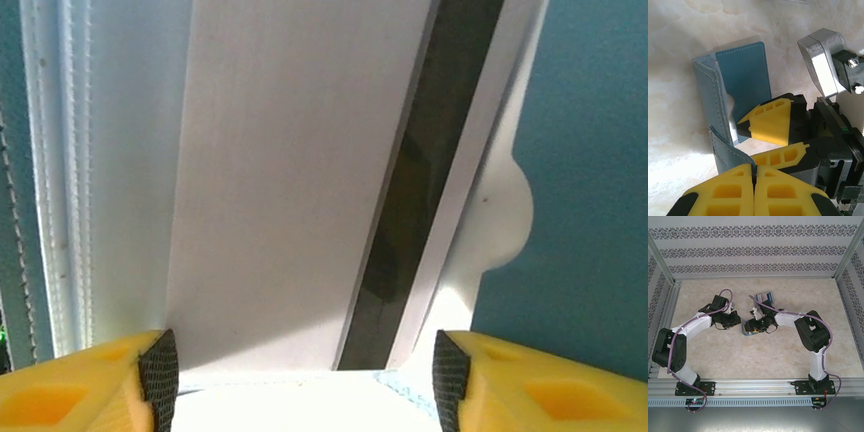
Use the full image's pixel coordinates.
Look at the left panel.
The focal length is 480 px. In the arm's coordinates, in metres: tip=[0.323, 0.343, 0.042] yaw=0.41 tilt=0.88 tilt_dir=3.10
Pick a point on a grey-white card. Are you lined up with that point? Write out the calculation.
Grey-white card: at (291, 144)
Going straight down, the gripper lands at: (345, 336)
Offset right in the picture ≈ 0.005 m (measured parallel to the ground, though from here the point appears left of the landing spot)
Offset up in the picture ≈ 0.041 m
Picture right, in the arm's axes = (cos(yaw), sin(yaw)) = (cos(0.41), sin(0.41)) = (0.917, 0.399)
Picture up, in the arm's axes = (-sin(yaw), cos(yaw)) = (-0.399, 0.917)
Move = offset right × picture right + offset up × picture up = 0.005 × (0.917, 0.399) + 0.041 × (-0.399, 0.917) = (-0.012, 0.040) m
Target = tip + move = (0.323, 0.343) + (-0.012, 0.040) = (0.311, 0.383) m
Length of the move = √((-0.012)² + 0.040²) = 0.042 m
Lined up (within 0.02 m)? 0.042 ≥ 0.02, so no
